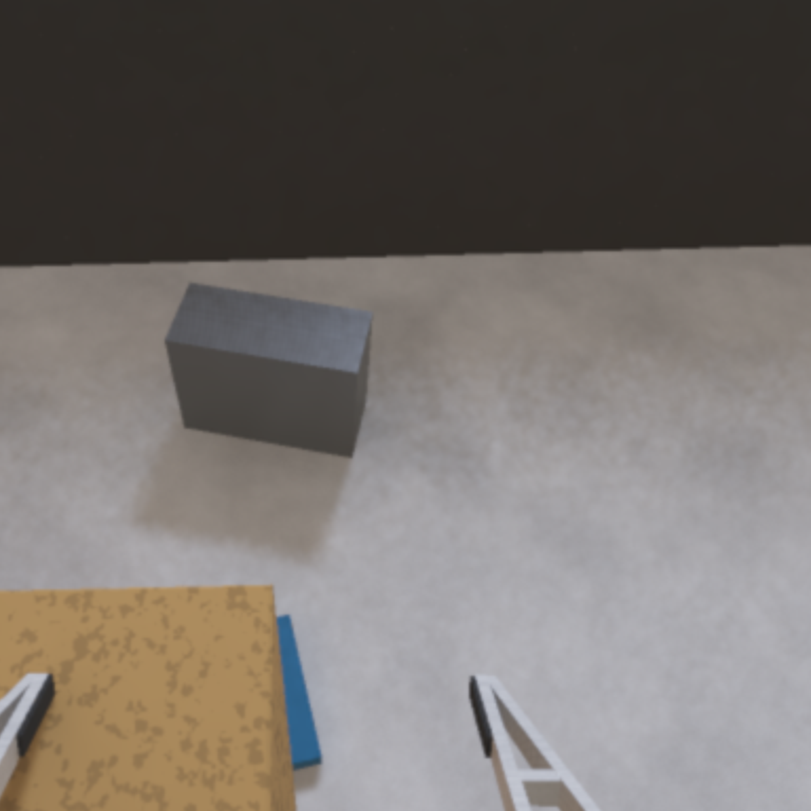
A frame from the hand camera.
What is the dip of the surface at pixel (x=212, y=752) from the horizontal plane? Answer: Approximately 0 degrees
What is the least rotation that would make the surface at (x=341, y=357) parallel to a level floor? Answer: Approximately 1 degree
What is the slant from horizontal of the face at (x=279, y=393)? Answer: Approximately 90 degrees
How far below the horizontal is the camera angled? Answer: Approximately 52 degrees
